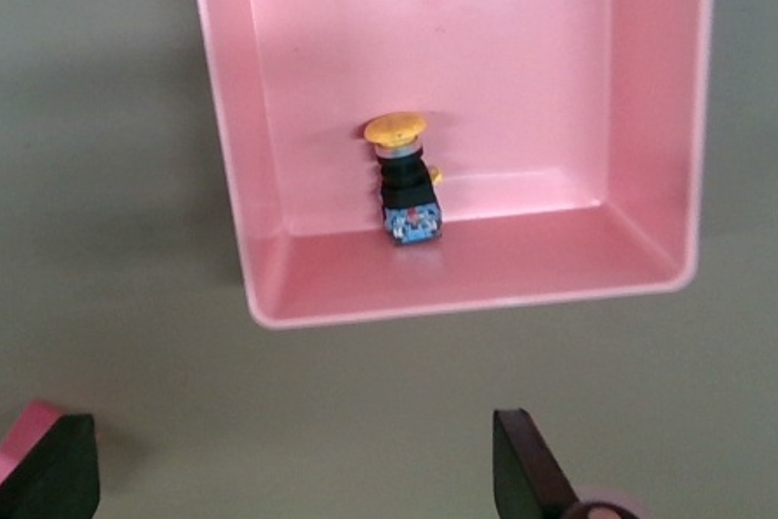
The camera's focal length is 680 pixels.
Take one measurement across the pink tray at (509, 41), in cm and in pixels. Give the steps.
Physical size ≈ 24.3 cm
Opposite edges: (206, 41), (707, 41)
Apparent size = 707 - 206 = 501 px
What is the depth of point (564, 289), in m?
0.371
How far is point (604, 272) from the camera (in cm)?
38.2
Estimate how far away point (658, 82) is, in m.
0.364
